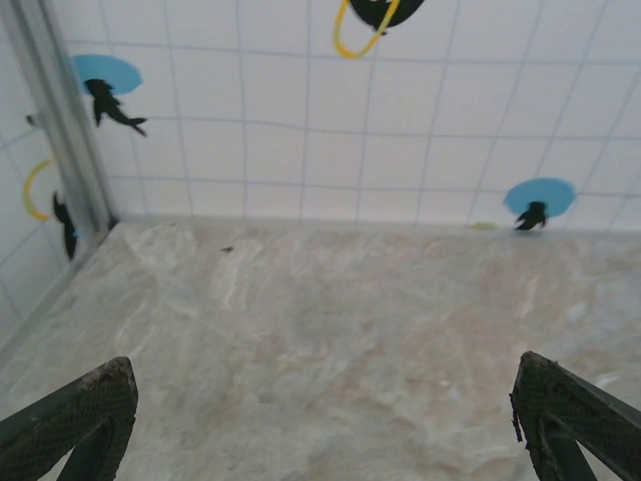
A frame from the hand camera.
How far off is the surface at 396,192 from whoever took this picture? 50.5 cm
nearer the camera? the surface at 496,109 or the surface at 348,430 the surface at 348,430
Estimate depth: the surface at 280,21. 39.3 cm
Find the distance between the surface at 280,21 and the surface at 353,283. 27.5 cm
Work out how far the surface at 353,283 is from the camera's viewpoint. 40.7 cm
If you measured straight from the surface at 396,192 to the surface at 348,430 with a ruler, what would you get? 31.0 cm
